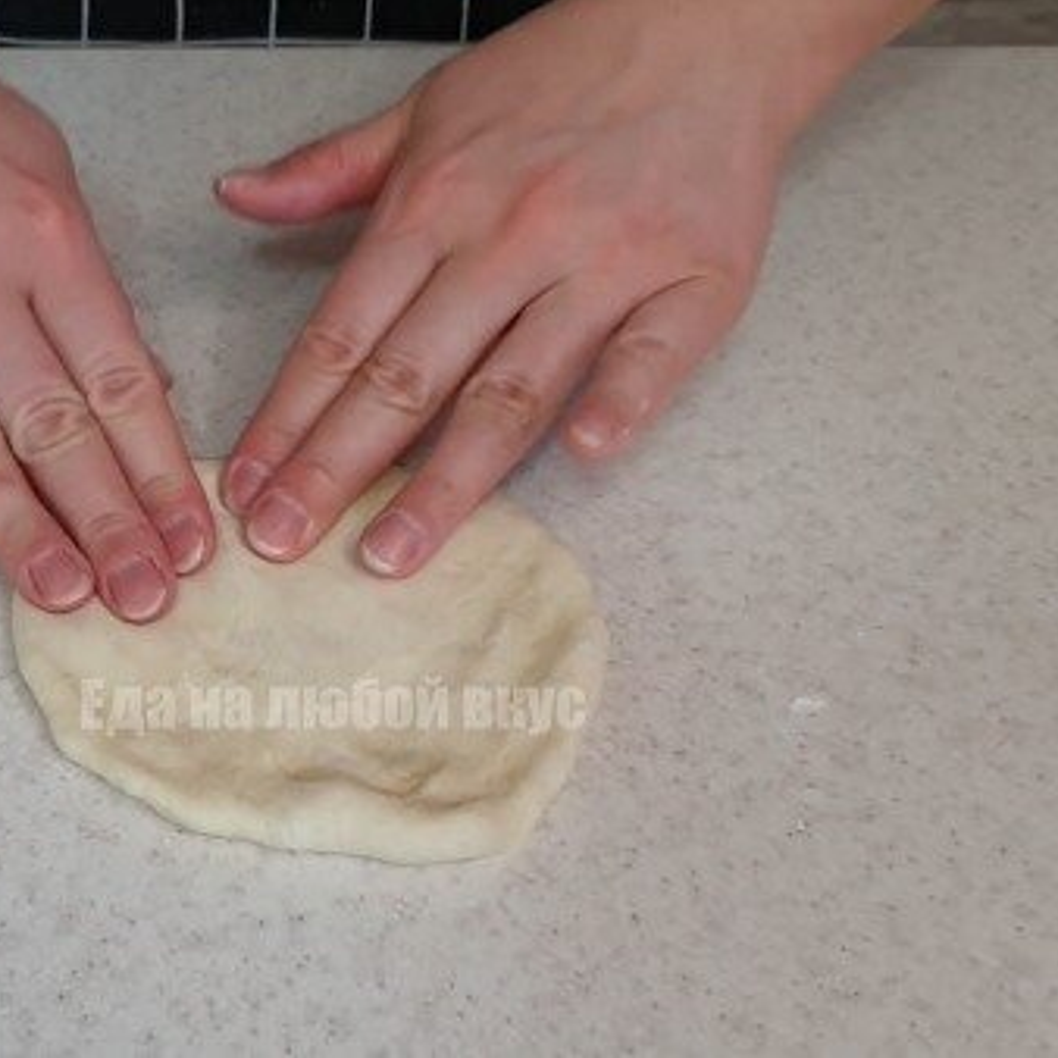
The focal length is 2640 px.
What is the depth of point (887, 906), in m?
0.60
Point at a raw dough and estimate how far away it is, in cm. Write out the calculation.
Location: (345, 690)
Opposite edges: (39, 702), (596, 677)
Size in pixels = √((596 − 39)² + (702 − 677)²) = 558 px
Actual size ≈ 13.5 cm
Distance from the camera = focal length × actual size / size in pixels = 2640 × 13.5 / 558 = 63.9 cm
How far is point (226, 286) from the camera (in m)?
0.75
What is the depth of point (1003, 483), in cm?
68.8
